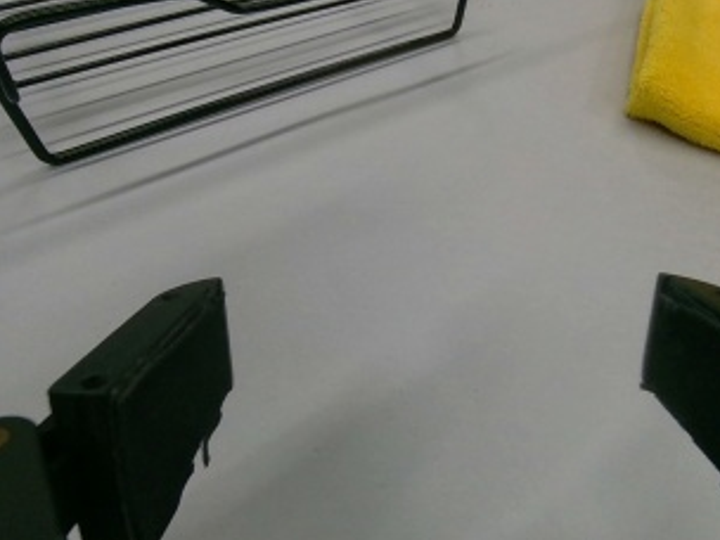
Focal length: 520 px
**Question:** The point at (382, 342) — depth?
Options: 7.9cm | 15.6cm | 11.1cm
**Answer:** 15.6cm

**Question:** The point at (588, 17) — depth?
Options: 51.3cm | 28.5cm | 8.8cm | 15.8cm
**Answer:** 28.5cm

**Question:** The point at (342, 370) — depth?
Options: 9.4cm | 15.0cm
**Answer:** 15.0cm

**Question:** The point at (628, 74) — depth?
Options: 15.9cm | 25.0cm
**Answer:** 25.0cm

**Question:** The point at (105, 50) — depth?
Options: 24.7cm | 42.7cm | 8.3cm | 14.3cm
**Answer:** 24.7cm

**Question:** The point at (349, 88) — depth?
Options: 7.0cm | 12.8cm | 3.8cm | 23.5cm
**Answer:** 23.5cm

